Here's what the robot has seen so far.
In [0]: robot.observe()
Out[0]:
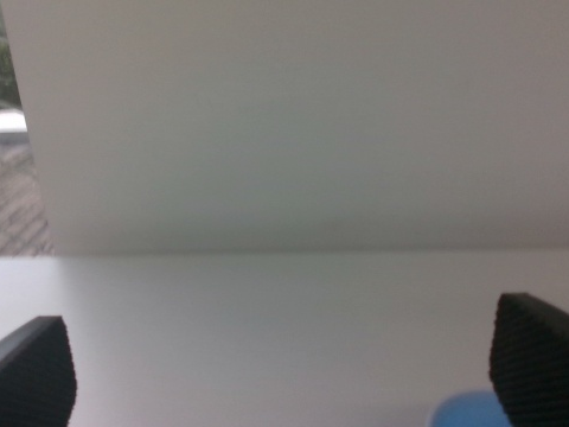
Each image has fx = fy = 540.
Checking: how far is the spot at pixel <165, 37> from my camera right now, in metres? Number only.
0.583
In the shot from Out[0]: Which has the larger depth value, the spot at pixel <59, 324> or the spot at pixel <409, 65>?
spot at pixel <409, 65>
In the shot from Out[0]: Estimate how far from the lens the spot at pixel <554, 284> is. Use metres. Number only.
0.561
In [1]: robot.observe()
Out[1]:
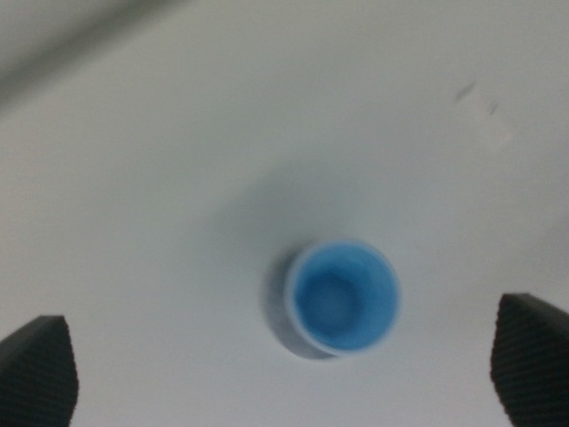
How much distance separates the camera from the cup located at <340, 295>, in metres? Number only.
0.402
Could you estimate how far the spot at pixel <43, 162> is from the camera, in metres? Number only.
0.455
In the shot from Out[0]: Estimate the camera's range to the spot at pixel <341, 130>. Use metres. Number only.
0.622
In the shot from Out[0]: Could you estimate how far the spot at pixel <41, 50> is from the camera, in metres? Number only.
0.590
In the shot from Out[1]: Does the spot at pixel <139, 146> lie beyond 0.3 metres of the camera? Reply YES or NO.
YES
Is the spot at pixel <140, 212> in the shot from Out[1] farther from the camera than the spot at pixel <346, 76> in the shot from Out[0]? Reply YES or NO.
NO
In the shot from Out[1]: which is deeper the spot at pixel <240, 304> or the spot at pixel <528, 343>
spot at pixel <240, 304>
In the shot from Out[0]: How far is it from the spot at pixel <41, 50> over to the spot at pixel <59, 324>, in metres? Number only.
0.572
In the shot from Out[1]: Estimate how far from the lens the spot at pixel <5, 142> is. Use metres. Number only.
0.461
